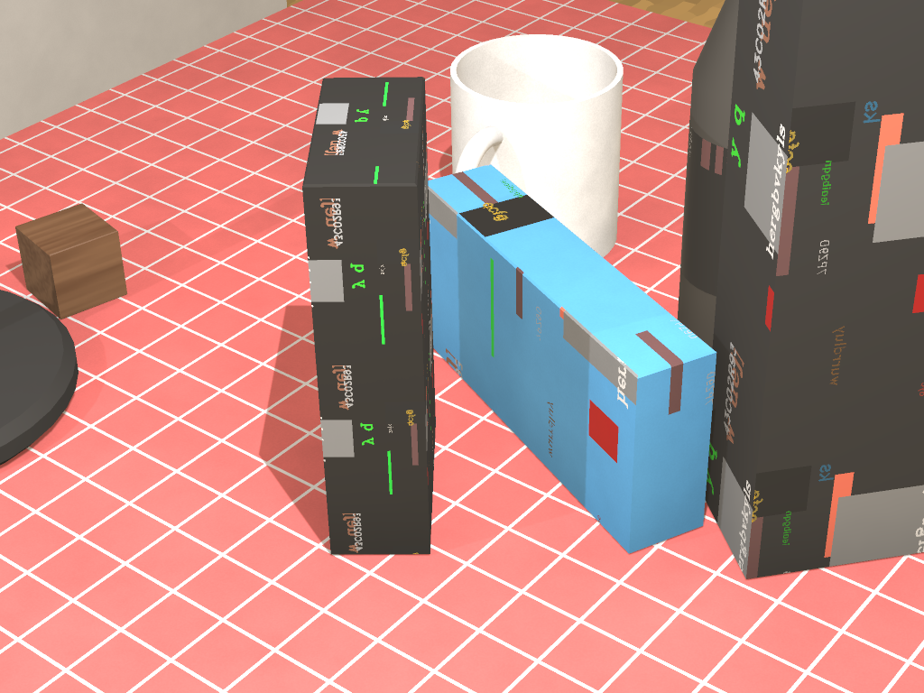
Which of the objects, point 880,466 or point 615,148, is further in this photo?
point 615,148

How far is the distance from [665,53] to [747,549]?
0.509 meters

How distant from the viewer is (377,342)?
0.635m

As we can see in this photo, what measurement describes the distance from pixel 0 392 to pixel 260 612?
0.593 feet

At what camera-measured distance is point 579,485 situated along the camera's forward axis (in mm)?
713

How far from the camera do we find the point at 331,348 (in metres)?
0.637

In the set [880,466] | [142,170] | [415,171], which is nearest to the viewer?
[415,171]

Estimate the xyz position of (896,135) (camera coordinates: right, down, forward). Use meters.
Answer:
(0.147, -0.071, 0.576)

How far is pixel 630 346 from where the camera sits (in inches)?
25.93

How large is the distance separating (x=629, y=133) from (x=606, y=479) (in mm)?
367

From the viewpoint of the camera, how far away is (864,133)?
57.3 cm

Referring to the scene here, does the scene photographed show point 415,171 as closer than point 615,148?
Yes

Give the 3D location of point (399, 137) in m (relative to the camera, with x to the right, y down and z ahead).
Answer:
(-0.023, -0.077, 0.629)

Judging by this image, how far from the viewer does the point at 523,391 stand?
0.738m

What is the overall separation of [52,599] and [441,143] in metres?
0.420

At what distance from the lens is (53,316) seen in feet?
2.694

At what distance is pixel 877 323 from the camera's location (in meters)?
0.619
